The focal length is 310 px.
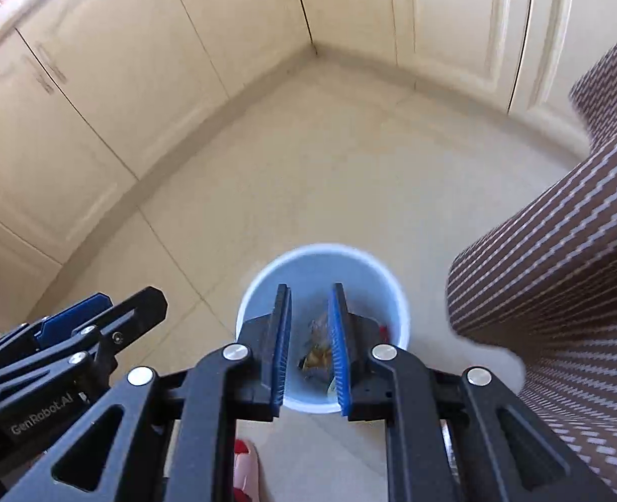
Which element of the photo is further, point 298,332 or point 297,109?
point 297,109

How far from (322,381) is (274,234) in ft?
1.295

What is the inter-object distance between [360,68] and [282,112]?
0.362 metres

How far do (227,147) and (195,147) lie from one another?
123 millimetres

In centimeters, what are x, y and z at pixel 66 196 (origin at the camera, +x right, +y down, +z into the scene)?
(-74.4, -14.3, 72.8)

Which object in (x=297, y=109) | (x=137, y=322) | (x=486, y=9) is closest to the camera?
(x=137, y=322)

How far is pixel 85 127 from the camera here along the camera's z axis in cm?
65.8

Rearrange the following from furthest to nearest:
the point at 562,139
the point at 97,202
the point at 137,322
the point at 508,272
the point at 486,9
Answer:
the point at 97,202, the point at 562,139, the point at 486,9, the point at 508,272, the point at 137,322

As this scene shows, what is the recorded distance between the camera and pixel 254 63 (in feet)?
3.115

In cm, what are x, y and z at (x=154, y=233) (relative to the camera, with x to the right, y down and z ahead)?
(-49.2, -4.4, 90.3)

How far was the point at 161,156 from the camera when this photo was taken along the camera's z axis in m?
0.920

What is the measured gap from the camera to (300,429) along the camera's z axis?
0.586m

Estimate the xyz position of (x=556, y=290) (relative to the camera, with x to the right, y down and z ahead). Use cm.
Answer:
(18.5, 3.6, 17.7)

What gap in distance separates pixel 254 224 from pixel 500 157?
2.407 feet

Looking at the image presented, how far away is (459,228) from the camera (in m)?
0.697

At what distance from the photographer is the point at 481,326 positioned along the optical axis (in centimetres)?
30.9

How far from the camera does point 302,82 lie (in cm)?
107.7

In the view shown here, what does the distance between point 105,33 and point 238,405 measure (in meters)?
0.910

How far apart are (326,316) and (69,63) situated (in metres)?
0.893

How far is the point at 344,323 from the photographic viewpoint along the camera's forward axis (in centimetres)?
9.8

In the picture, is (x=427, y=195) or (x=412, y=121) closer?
(x=427, y=195)

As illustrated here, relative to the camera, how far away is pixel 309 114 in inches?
38.70

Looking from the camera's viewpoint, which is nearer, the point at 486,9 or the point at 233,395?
the point at 233,395
